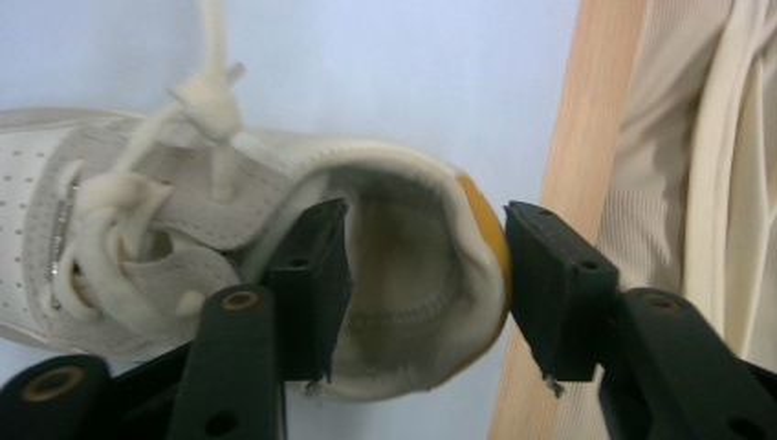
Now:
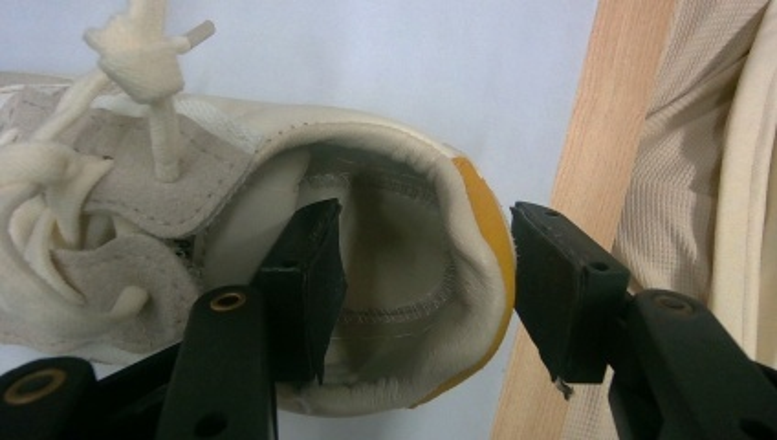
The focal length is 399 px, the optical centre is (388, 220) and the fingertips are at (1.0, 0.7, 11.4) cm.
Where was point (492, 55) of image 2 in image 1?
[481, 79]
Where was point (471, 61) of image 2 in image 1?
[463, 85]
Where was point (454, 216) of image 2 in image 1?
[460, 224]
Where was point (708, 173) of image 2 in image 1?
[678, 182]
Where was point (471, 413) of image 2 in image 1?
[472, 406]
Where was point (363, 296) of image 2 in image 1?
[374, 299]
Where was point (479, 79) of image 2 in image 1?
[470, 101]
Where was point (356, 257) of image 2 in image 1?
[367, 265]
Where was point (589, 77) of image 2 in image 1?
[567, 96]
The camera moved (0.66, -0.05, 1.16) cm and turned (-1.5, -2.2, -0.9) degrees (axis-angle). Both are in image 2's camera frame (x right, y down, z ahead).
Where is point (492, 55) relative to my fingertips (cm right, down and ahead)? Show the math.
In image 1: (481, 79)
Lens distortion: small
Corrected for the turn = (481, 79) rotated by (1.5, 2.2, 0.9) degrees = (501, 67)
Disparity in y = 67 - 55 = 12 px
Pixels from centre = 67 - 220 = -153 px
Depth = (focal length * move down - pixels from centre * move ahead) / disparity = (399 * (-0.05) - (-153) * 1.16) / 12 = (-19.95 - (-177.48)) / 12 = 157.53 / 12 = 13.1 cm
Right of the camera = (x - centre x) * depth / focal length = (492 - 388) * 13.1 / 399 = 3.4 cm
Down from the camera = (y - centre y) * depth / focal length = (55 - 220) * 13.1 / 399 = -5.4 cm
From the fingertips = (right, down, depth) - fingertips = (3.4, -5.4, 13.1) - (1.0, 0.7, 11.4) = (2.4, -6.1, 1.7) cm
Between the fingers? no
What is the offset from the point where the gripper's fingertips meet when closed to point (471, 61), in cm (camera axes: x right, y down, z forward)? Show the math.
In image 1: (463, 85)
Lens distortion: small
Corrected for the turn = (463, 85) rotated by (1.5, 2.2, 0.9) degrees = (482, 73)
Disparity in y = 73 - 61 = 12 px
Pixels from centre = 73 - 220 = -147 px
Depth = (focal length * move down - pixels from centre * move ahead) / disparity = (399 * (-0.05) - (-147) * 1.16) / 12 = (-19.95 - (-170.52)) / 12 = 150.57 / 12 = 12.5 cm
Right of the camera = (x - centre x) * depth / focal length = (471 - 388) * 12.5 / 399 = 2.6 cm
Down from the camera = (y - centre y) * depth / focal length = (61 - 220) * 12.5 / 399 = -5.0 cm
From the fingertips = (right, down, depth) - fingertips = (2.6, -5.0, 12.5) - (1.0, 0.7, 11.4) = (1.6, -5.7, 1.1) cm
Between the fingers? no
